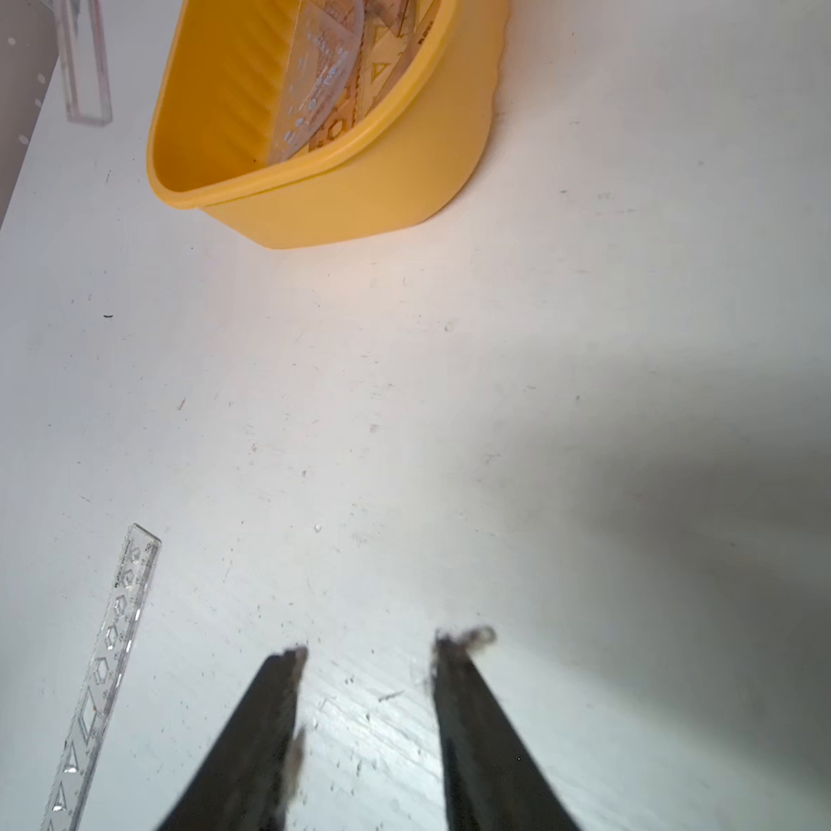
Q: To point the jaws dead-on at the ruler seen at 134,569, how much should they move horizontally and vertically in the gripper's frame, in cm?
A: 12.6cm left; 10.1cm down
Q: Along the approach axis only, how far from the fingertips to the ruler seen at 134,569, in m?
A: 0.132m
